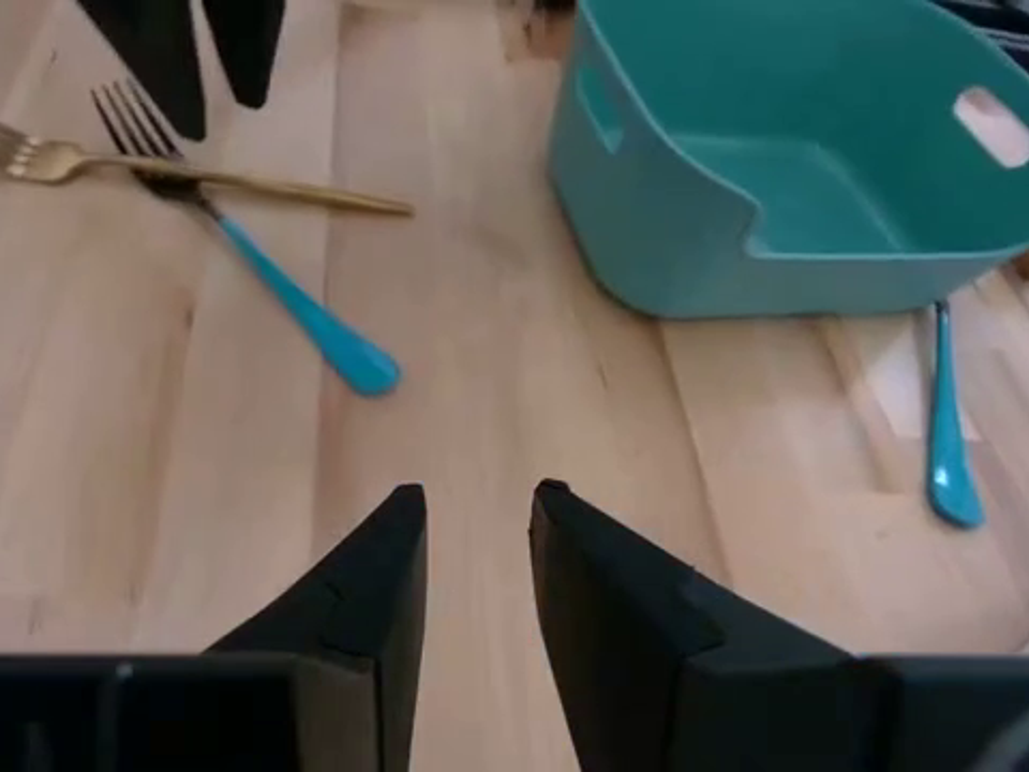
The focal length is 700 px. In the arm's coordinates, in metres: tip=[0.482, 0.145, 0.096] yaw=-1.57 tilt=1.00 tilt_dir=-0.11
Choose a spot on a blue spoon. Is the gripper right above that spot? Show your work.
Blue spoon: at (950, 429)
Going straight down, the gripper lands at: (396, 675)
Gap right in the image ≈ 0.226 m
Gap up in the image ≈ 0.103 m
Image right, in the arm's axes = (cos(yaw), sin(yaw)) = (cos(-1.57), sin(-1.57)) = (0.001, -1.000)
Image up, in the arm's axes = (-sin(yaw), cos(yaw)) = (1.000, 0.001)
Move = gap right · image right + gap up · image up = 0.226 · (0.001, -1.000) + 0.103 · (1.000, 0.001) = (0.103, -0.226) m
Target = tip + move = (0.482, 0.145) + (0.103, -0.226) = (0.585, -0.081) m
Length of the move = √(0.103² + (-0.226)²) = 0.248 m
Lined up (within 0.02 m)? 0.248 ≥ 0.02, so no
